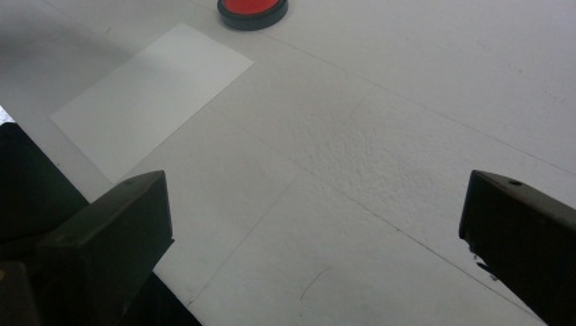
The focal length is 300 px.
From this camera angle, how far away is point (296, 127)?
0.217m

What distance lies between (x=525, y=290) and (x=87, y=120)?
0.290 meters

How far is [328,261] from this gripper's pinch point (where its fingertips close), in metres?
0.076

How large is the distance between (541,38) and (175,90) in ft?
0.985

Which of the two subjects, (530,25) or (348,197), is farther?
(530,25)

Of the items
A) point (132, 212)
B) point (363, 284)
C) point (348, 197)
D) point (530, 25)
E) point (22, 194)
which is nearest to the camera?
point (132, 212)

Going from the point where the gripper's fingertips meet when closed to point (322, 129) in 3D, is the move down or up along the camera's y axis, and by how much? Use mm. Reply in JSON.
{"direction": "up", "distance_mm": 30}

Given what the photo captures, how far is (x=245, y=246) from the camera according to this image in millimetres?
177

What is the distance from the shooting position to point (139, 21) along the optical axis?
12.00 inches

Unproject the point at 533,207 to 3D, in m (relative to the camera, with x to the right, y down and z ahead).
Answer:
(0.059, 0.011, 0.070)

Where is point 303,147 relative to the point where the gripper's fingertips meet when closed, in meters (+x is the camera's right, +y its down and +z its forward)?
(0.003, -0.017, 0.095)

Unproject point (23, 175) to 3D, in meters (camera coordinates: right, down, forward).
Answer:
(-0.200, 0.010, 0.222)

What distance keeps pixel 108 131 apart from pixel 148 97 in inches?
1.67

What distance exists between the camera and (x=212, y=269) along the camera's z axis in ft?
0.566

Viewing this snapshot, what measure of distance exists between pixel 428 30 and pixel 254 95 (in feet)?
0.528

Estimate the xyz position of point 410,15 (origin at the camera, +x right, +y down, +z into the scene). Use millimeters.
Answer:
(112, -133, 266)

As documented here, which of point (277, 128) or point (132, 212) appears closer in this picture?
point (132, 212)

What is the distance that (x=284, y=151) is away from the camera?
208mm

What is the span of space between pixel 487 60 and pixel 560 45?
57mm

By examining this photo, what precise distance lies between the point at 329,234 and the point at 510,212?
0.357ft

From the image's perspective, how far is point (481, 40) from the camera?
0.241 m

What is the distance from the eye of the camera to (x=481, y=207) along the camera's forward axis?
0.087 metres

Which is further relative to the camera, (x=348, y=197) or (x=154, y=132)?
(x=154, y=132)

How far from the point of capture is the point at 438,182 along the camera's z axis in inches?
7.25

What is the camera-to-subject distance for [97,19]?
31.4 cm

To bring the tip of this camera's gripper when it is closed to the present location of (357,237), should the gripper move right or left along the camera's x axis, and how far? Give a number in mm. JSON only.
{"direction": "right", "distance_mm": 32}

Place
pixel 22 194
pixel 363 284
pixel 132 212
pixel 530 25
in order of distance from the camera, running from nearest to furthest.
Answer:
1. pixel 132 212
2. pixel 363 284
3. pixel 22 194
4. pixel 530 25
